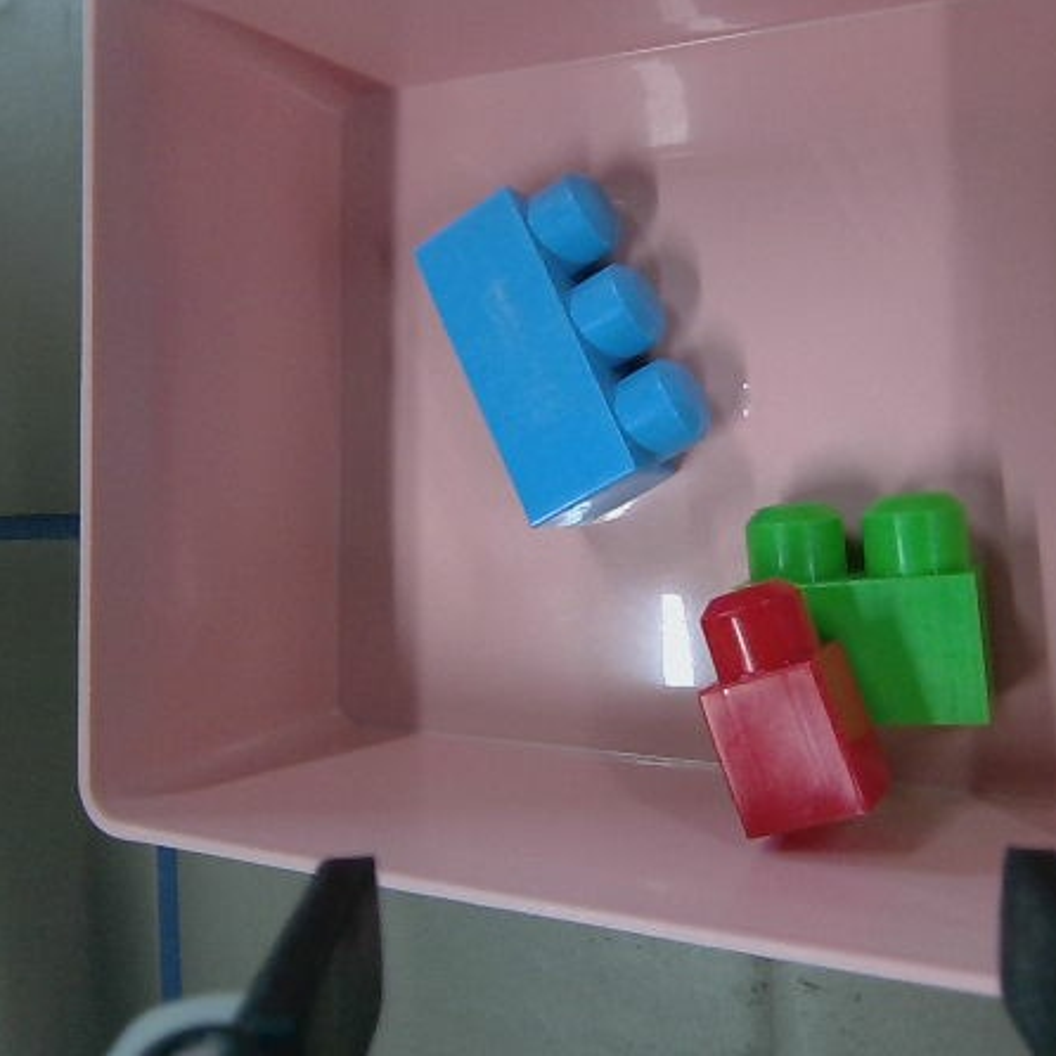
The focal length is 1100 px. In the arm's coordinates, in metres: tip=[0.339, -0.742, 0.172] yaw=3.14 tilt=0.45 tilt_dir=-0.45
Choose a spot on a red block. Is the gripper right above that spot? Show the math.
Red block: at (792, 730)
Where the gripper would land: (838, 763)
Gap right in the image: about -0.010 m
Gap up in the image: about 0.008 m
Image right, in the arm's axes = (cos(yaw), sin(yaw)) = (cos(3.14), sin(3.14)) = (-1.000, 0.002)
Image up, in the arm's axes = (-sin(yaw), cos(yaw)) = (-0.002, -1.000)
Move = gap right * image right + gap up * image up = -0.010 * (-1.000, 0.002) + 0.008 * (-0.002, -1.000) = (0.010, -0.008) m
Goal = tip + move = (0.339, -0.742) + (0.010, -0.008) = (0.349, -0.750) m
Distance to move = sqrt(0.010^2 + (-0.008)^2) = 0.013 m
Lined up (within 0.02 m)? 0.013 < 0.02, so yes
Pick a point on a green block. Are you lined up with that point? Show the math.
Green block: at (908, 619)
Where the gripper would land: (838, 763)
Gap right in the image: about 0.014 m
Gap up in the image: about 0.033 m
Image right, in the arm's axes = (cos(yaw), sin(yaw)) = (cos(3.14), sin(3.14)) = (-1.000, 0.002)
Image up, in the arm's axes = (-sin(yaw), cos(yaw)) = (-0.002, -1.000)
Move = gap right * image right + gap up * image up = 0.014 * (-1.000, 0.002) + 0.033 * (-0.002, -1.000) = (-0.014, -0.033) m
Goal = tip + move = (0.339, -0.742) + (-0.014, -0.033) = (0.325, -0.775) m
Distance to move = sqrt((-0.014)^2 + (-0.033)^2) = 0.036 m
Lined up (within 0.02 m)? 0.036 >= 0.02, so no
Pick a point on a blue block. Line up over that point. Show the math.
Blue block: at (548, 327)
Where the gripper would land: (838, 763)
Gap right in the image: about -0.082 m
Gap up in the image: about 0.117 m
Image right, in the arm's axes = (cos(yaw), sin(yaw)) = (cos(3.14), sin(3.14)) = (-1.000, 0.002)
Image up, in the arm's axes = (-sin(yaw), cos(yaw)) = (-0.002, -1.000)
Move = gap right * image right + gap up * image up = -0.082 * (-1.000, 0.002) + 0.117 * (-0.002, -1.000) = (0.082, -0.117) m
Goal = tip + move = (0.339, -0.742) + (0.082, -0.117) = (0.421, -0.859) m
Distance to move = sqrt(0.082^2 + (-0.117)^2) = 0.143 m
Already lined up (within 0.02 m)? 0.143 >= 0.02, so no
